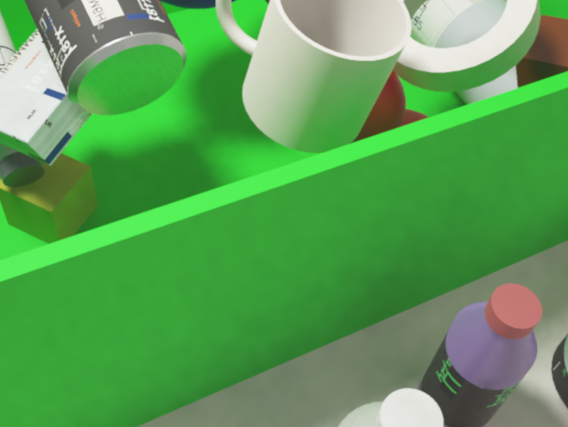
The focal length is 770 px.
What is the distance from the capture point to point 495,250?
0.586 m

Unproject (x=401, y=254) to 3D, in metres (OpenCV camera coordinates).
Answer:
(0.079, 0.027, 0.510)

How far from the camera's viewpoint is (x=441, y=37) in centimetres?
70.1

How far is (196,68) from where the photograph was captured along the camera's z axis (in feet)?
2.402

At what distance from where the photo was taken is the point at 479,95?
2.209 feet

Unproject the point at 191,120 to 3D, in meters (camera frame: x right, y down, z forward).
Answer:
(-0.084, -0.084, 0.692)

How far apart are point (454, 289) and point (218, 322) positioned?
23.1 cm

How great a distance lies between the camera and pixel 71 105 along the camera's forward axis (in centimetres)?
49.9

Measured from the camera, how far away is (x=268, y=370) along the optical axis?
0.557 metres

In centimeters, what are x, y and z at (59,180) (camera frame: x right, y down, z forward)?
(-16.8, -2.5, 57.8)

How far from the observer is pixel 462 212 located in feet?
1.652

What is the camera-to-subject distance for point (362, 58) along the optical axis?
1.420 ft

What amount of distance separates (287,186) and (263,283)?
3.50 inches

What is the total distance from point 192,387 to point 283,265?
129 mm

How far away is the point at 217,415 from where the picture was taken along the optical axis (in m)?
0.534
